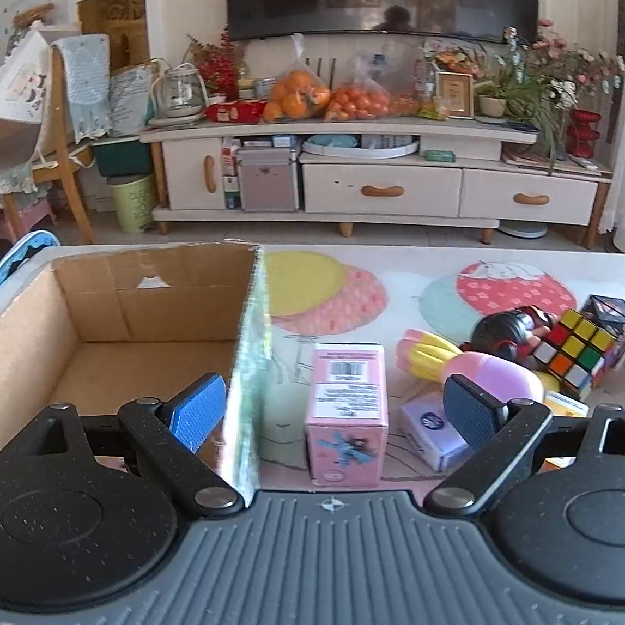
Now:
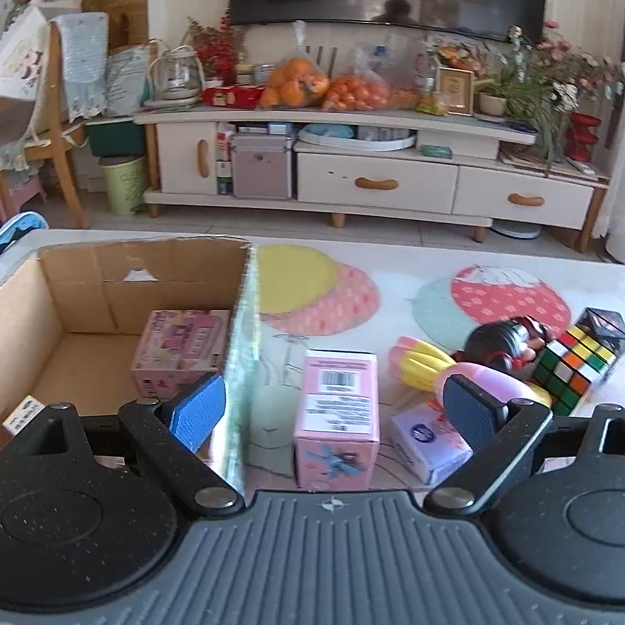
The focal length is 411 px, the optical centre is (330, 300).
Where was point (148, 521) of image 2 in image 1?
on the gripper
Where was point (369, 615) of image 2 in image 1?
on the gripper
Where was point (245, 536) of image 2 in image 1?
on the gripper
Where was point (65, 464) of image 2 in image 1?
on the gripper
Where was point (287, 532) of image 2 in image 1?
on the gripper
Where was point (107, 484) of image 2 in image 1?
on the gripper
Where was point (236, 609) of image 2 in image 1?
on the gripper
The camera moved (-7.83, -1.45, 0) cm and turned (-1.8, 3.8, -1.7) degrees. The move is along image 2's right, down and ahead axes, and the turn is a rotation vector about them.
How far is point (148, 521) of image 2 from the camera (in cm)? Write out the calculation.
In image 1: it moves with the camera, so can't triangulate
Depth ≈ 5.4 cm
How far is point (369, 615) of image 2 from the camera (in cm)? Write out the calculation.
In image 1: it moves with the camera, so can't triangulate
Depth ≈ 4.2 cm
